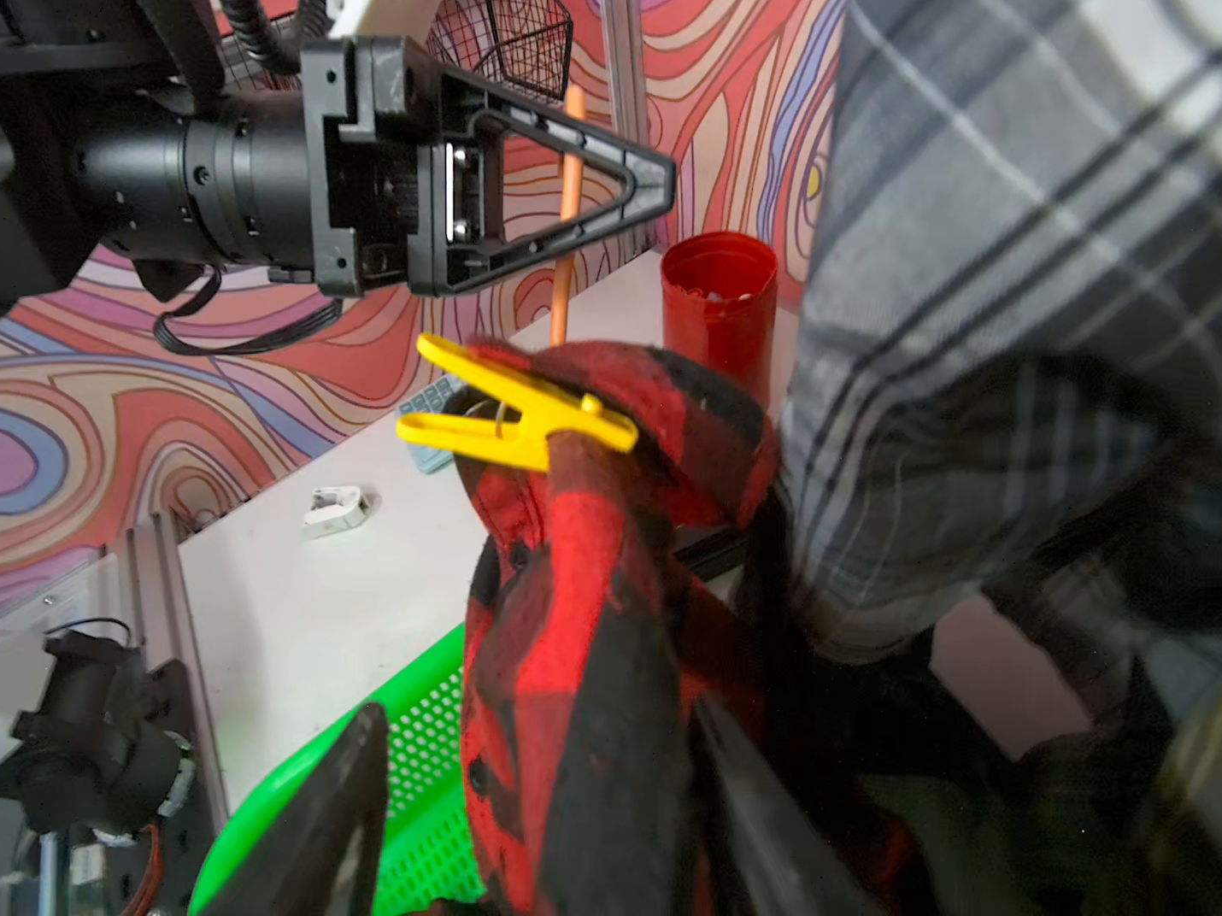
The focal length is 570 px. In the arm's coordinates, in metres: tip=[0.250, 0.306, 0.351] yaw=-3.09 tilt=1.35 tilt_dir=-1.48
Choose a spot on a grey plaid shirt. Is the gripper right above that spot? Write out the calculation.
Grey plaid shirt: at (1183, 284)
Going straight down, the gripper lands: below the image
Error right in the image ≈ 0.087 m
Error up in the image ≈ 0.023 m
Image right, in the arm's axes = (cos(yaw), sin(yaw)) = (cos(-3.09), sin(-3.09)) = (-0.999, -0.052)
Image up, in the arm's axes = (-sin(yaw), cos(yaw)) = (0.052, -0.999)
Move = error right × image right + error up × image up = 0.087 × (-0.999, -0.052) + 0.023 × (0.052, -0.999) = (-0.086, -0.028) m
Target = tip + move = (0.250, 0.306) + (-0.086, -0.028) = (0.164, 0.278) m
Distance to move = √((-0.086)² + (-0.028)²) = 0.090 m
Lined up (within 0.02 m)? 0.090 ≥ 0.02, so no
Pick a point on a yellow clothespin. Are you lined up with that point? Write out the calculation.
Yellow clothespin: at (511, 443)
Going straight down, the gripper lands: below the image
Error right in the image ≈ -0.009 m
Error up in the image ≈ 0.063 m
Image right, in the arm's axes = (cos(yaw), sin(yaw)) = (cos(-3.09), sin(-3.09)) = (-0.999, -0.052)
Image up, in the arm's axes = (-sin(yaw), cos(yaw)) = (0.052, -0.999)
Move = error right × image right + error up × image up = -0.009 × (-0.999, -0.052) + 0.063 × (0.052, -0.999) = (0.012, -0.062) m
Target = tip + move = (0.250, 0.306) + (0.012, -0.062) = (0.262, 0.244) m
Distance to move = √(0.012² + (-0.062)²) = 0.063 m
Lined up (within 0.02 m)? 0.063 ≥ 0.02, so no
